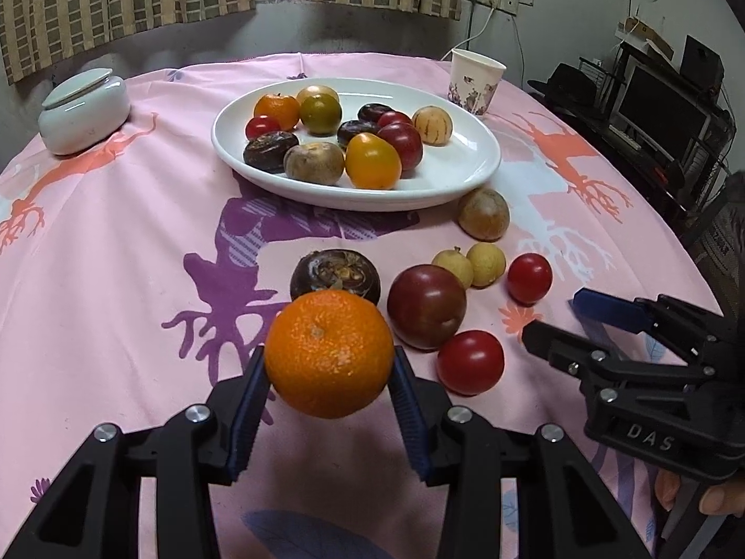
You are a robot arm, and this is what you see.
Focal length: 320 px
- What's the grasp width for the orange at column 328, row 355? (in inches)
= 1.7
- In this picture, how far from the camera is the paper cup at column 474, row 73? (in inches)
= 11.7
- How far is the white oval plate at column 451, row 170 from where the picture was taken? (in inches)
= 10.0
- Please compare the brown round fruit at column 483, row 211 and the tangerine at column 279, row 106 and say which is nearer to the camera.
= brown round fruit
